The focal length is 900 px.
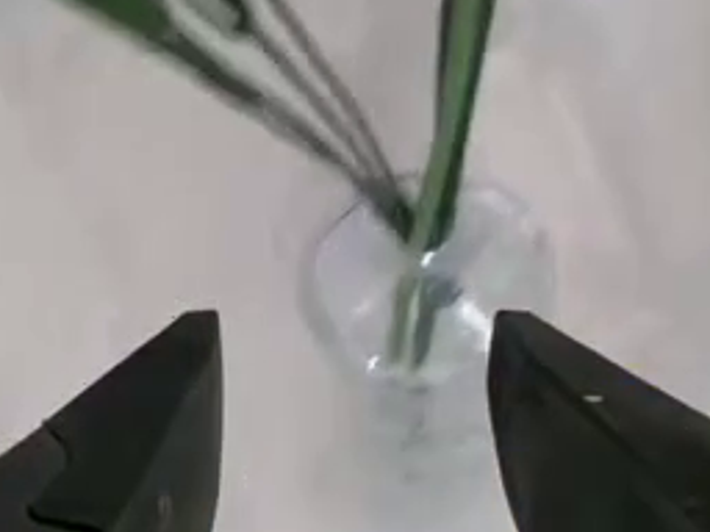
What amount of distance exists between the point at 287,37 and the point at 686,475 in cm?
38.0

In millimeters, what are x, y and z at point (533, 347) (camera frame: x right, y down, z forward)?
(18, 8, 96)

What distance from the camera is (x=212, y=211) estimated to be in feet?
1.212

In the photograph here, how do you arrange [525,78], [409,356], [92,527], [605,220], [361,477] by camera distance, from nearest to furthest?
[92,527]
[409,356]
[361,477]
[605,220]
[525,78]

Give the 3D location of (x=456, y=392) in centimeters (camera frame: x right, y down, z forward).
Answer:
(2.6, 3.2, 24.0)

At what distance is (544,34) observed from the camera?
414 millimetres

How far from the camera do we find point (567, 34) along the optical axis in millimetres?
412

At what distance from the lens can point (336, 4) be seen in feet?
1.445

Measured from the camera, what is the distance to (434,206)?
0.700 feet

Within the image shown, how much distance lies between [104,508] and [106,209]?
0.330 m

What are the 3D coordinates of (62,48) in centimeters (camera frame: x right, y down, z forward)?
(-15.1, -11.2, 44.2)

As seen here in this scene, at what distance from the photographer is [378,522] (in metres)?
0.289

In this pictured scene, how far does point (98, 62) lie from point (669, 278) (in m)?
0.281

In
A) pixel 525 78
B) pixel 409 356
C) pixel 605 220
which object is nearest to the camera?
pixel 409 356

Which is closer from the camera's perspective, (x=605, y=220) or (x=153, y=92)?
(x=605, y=220)

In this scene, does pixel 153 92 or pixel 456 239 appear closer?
pixel 456 239

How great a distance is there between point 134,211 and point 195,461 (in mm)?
301

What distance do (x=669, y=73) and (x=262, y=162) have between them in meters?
0.179

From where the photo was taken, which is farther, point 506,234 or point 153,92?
point 153,92

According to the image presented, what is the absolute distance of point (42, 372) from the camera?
0.330m

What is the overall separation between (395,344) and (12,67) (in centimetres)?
29.9

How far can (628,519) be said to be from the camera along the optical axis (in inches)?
3.00

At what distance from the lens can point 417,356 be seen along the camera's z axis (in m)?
0.234
